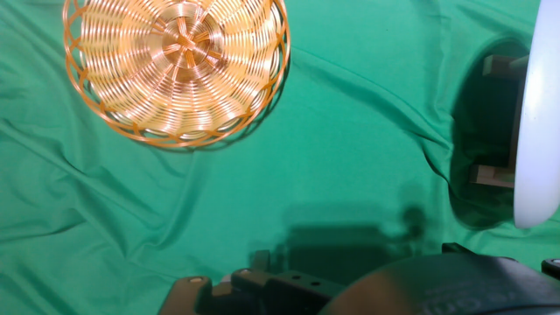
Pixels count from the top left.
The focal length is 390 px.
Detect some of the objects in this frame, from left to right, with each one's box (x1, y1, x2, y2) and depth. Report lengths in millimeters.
1. woven wicker basket: [63, 0, 290, 147]; 414 mm
2. white plate: [514, 0, 560, 228]; 269 mm

